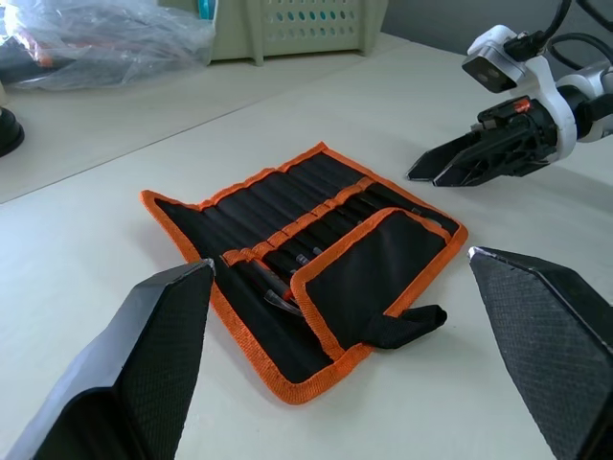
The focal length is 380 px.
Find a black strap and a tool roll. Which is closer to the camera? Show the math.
Black strap: at (386, 333), depth ≈ 21.8 cm
Tool roll: at (324, 251), depth ≈ 26.2 cm
Compare the depths: 21.8 < 26.2
Closer: black strap
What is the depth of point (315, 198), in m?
0.313
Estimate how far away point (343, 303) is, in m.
0.233
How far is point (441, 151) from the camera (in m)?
0.340
